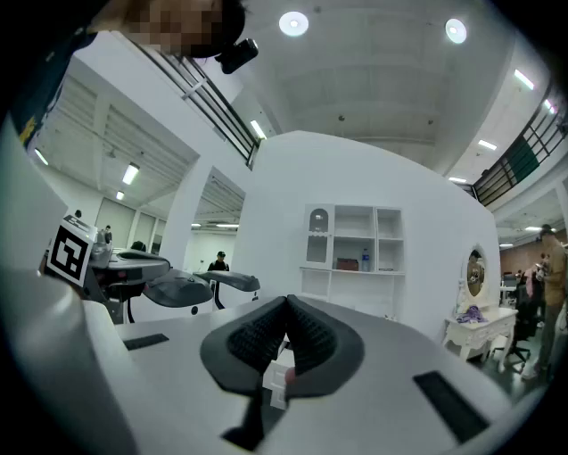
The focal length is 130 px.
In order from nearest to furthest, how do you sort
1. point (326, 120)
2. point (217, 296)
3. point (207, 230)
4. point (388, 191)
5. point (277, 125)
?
point (217, 296)
point (388, 191)
point (277, 125)
point (326, 120)
point (207, 230)

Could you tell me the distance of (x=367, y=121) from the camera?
360.4 cm

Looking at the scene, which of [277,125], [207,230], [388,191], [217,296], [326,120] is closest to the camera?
[217,296]

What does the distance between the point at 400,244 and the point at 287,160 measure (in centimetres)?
211.0

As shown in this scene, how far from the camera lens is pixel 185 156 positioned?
148.0 cm

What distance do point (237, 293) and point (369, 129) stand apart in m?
6.256

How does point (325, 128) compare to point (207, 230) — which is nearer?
point (325, 128)

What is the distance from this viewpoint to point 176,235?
4.191ft

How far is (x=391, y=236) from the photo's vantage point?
129.2 centimetres

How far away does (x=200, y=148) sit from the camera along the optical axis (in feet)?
4.779

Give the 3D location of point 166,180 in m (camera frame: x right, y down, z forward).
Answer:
(-2.622, -1.042, 2.343)

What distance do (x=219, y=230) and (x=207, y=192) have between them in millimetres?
2696

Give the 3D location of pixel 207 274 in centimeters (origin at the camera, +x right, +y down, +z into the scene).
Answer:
(-82.3, 50.2, 128.7)

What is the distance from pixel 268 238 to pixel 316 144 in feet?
6.001

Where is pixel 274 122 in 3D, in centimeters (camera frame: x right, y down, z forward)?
(-31.4, -327.9, 356.9)

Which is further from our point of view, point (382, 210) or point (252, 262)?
point (252, 262)

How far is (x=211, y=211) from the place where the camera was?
13.844ft

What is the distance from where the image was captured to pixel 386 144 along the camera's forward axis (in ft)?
12.253

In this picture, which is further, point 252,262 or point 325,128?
point 325,128

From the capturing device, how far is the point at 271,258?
5.884 feet

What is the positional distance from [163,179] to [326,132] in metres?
5.540

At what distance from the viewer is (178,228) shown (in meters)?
1.307

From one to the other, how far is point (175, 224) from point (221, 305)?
1.010 metres
